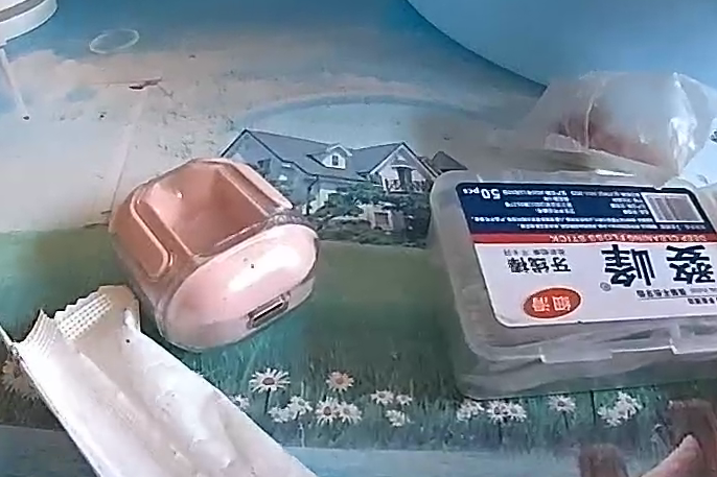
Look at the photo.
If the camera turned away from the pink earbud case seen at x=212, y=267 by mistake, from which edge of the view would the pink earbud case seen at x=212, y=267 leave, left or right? Left.
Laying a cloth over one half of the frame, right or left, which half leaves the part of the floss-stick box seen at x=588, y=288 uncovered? Left.
